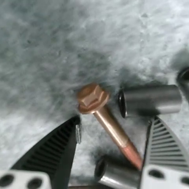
distance from camera to the copper bolt seen at <111, 126> ... 116mm
point <165, 118> observed depth ... 126mm
viewer distance to point <130, 31> ... 102mm
point <165, 118> / point <17, 110> distance ... 99mm
point <97, 108> range from camera ... 107mm
